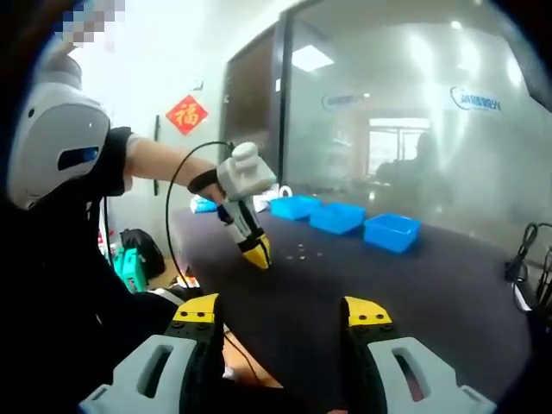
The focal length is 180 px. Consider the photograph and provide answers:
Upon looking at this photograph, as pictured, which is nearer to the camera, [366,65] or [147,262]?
[366,65]

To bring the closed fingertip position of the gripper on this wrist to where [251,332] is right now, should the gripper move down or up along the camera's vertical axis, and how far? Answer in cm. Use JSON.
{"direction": "down", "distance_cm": 8.0}

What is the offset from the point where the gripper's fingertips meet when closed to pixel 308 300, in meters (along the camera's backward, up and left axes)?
(-0.100, -0.064, -0.020)

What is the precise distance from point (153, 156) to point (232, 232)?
0.612 ft

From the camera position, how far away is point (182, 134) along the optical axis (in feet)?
4.908

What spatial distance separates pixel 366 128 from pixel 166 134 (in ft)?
5.663

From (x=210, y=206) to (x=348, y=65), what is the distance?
91.9cm

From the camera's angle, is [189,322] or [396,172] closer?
[189,322]

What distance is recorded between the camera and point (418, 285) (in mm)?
227

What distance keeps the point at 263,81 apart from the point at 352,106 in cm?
89.9

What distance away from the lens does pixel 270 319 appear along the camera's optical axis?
0.193m

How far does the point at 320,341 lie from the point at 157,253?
1.771 meters

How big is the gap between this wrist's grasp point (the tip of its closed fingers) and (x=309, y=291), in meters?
0.134

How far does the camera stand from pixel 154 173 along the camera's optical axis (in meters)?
0.245

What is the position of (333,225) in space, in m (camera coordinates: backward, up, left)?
(-0.485, -0.035, -0.130)

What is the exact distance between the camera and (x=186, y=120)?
147.5 centimetres

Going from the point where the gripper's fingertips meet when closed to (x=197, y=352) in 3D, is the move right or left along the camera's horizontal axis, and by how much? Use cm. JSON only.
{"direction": "left", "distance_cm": 4.4}

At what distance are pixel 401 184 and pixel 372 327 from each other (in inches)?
28.36

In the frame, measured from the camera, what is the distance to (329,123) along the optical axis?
2.703 ft

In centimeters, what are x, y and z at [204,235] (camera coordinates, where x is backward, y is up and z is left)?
(-44.9, -5.9, 21.3)

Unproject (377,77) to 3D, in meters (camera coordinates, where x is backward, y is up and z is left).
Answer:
(-0.555, 0.589, -0.399)

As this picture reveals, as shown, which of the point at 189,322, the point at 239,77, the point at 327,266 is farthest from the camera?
the point at 239,77

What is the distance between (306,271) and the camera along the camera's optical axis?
0.300 meters

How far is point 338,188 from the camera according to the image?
0.868m

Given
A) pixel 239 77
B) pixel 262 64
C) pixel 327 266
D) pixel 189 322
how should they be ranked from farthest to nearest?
pixel 239 77 → pixel 262 64 → pixel 327 266 → pixel 189 322

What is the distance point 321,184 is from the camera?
3.097ft

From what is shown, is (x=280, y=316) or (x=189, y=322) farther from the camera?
(x=280, y=316)
